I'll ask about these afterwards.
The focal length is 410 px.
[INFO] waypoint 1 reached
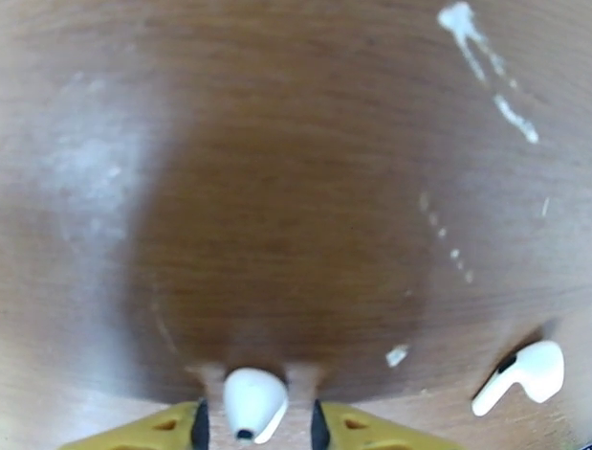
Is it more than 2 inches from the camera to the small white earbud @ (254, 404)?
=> Yes.
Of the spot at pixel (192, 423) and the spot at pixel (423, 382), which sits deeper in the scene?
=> The spot at pixel (423, 382).
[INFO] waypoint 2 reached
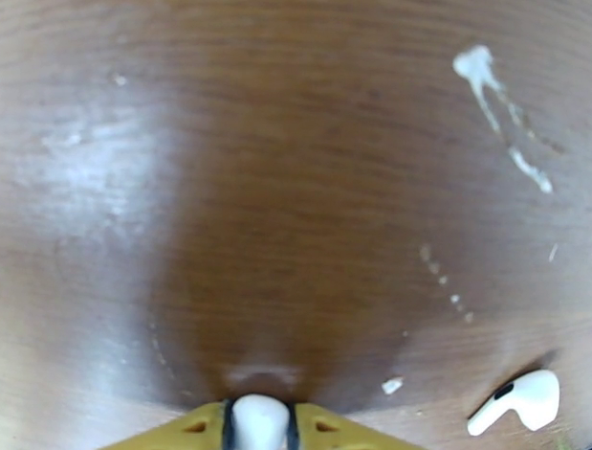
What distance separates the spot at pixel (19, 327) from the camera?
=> 2.9 inches.
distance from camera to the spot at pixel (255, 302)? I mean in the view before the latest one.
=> 3.0 inches.
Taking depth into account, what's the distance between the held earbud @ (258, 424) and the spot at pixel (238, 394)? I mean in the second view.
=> 0.4 inches.
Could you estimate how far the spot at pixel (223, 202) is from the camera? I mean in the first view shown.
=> 2.5 inches.
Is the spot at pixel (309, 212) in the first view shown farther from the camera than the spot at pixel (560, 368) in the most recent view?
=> No.
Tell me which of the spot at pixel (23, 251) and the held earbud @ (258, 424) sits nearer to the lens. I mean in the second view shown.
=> The spot at pixel (23, 251).
